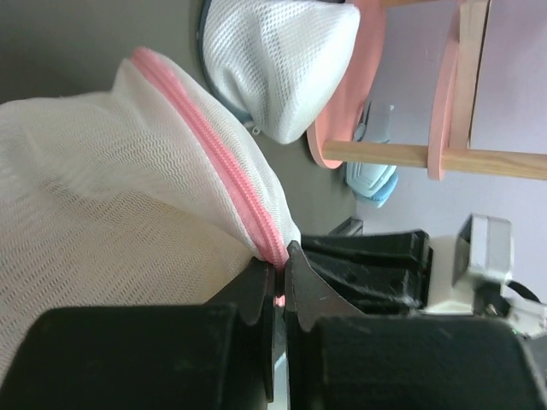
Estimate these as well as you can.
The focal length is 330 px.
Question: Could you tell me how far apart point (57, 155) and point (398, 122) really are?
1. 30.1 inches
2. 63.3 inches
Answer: 1

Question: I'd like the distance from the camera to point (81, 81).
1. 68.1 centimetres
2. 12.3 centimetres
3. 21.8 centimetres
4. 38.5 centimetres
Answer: 3

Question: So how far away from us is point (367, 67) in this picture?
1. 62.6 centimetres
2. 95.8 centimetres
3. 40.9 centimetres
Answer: 1

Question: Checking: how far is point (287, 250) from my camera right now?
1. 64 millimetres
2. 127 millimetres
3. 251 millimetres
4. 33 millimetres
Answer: 2

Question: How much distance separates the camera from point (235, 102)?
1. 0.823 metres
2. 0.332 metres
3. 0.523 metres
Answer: 2

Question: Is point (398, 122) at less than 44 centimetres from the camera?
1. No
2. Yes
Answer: 1

